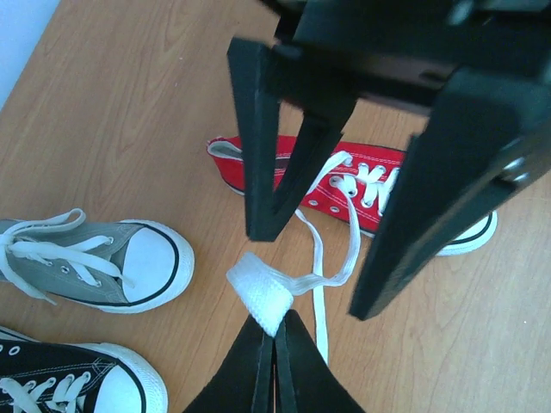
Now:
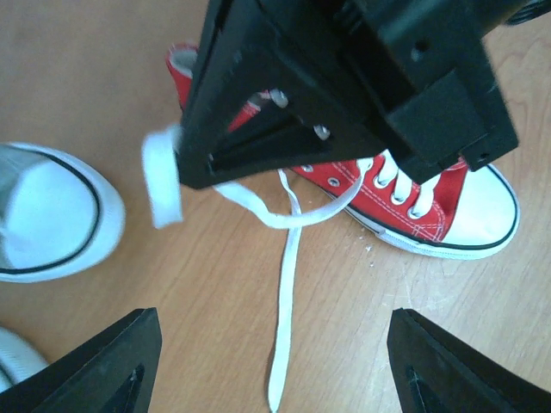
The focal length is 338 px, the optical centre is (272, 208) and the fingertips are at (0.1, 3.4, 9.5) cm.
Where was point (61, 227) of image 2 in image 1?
[154, 269]
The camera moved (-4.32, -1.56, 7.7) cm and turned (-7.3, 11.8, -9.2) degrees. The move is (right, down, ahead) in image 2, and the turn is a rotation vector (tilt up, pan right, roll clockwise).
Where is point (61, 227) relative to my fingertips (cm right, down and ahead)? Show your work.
Match in image 1: (154, 269)
Lens distortion: small
Corrected for the turn = (154, 269) rotated by (7.3, -11.8, 9.2) degrees = (65, 202)
Shift in y = 202 - 227 = -25 px
Pixels from centre = 202 - 208 = -6 px
Depth = (focal length * move down - pixels from centre * move ahead) / shift = (338 * (-1.56) - (-6) * 7.7) / (-25) = (-527.28 - (-46.2)) / (-25) = -481.08 / (-25) = 19.2 cm
Right of the camera = (x - centre x) * depth / focal length = (61 - 272) * 19.2 / 338 = -12.0 cm
Down from the camera = (y - centre y) * depth / focal length = (227 - 208) * 19.2 / 338 = 1.1 cm
From the fingertips = (right, down, depth) - fingertips = (-12.0, 1.1, 19.2) - (0.1, 3.4, 9.5) = (-12.1, -2.3, 9.7) cm
Would the fingertips close on that exact spot? no
